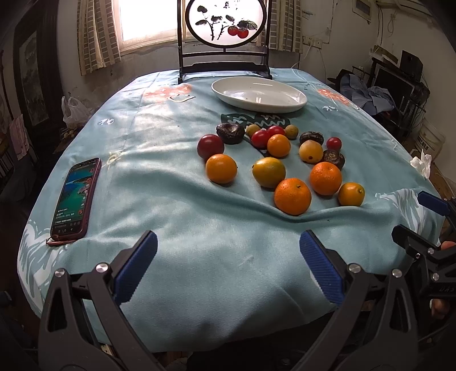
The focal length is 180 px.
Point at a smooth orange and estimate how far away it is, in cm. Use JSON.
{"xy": [292, 195], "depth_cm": 17.8}
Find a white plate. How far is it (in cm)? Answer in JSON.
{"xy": [250, 93], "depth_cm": 45.8}
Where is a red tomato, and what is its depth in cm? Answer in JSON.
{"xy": [260, 138], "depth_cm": 26.9}
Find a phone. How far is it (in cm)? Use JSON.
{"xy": [83, 179], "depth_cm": 21.7}
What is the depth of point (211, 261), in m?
0.144
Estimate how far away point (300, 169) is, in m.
0.247
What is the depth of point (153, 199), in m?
0.207
